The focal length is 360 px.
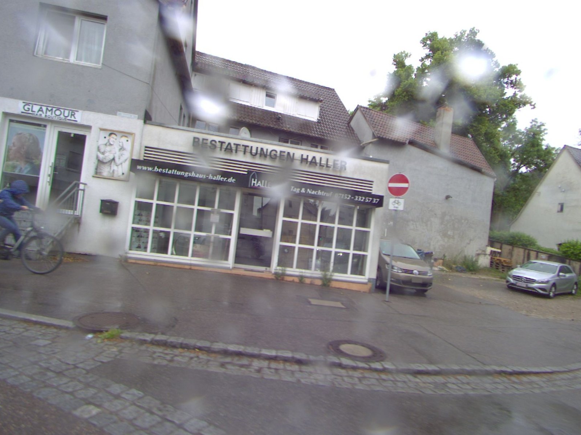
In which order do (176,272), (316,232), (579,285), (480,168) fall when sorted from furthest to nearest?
1. (480,168)
2. (579,285)
3. (316,232)
4. (176,272)

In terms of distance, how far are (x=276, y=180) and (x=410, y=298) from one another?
5.35 metres

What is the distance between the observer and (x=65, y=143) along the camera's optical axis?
44.2 ft

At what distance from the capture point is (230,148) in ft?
33.5

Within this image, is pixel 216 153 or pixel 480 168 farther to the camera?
pixel 480 168

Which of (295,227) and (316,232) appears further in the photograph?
(295,227)

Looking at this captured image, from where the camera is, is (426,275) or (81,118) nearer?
(81,118)

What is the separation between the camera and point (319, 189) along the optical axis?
9.93 m

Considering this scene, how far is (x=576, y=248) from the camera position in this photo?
19032 mm

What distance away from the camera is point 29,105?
9.64 metres

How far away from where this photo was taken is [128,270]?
9339mm

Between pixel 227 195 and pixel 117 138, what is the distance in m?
3.18

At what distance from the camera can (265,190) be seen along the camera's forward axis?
32.2 ft

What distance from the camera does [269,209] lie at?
1512 centimetres

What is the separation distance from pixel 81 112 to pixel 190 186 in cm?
328

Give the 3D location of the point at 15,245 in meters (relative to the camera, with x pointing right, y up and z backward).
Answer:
(-5.05, -0.51, -6.83)

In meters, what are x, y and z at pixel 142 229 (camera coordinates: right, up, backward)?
(-3.96, -0.32, -9.79)

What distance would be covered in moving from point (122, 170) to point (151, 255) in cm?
235

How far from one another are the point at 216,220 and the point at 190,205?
1.18m

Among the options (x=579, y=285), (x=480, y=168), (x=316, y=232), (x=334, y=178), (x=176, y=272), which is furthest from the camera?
(x=480, y=168)

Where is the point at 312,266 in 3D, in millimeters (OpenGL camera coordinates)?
(632, -1352, -10143)

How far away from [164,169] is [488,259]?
21351 mm

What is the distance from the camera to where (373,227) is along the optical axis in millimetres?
10195
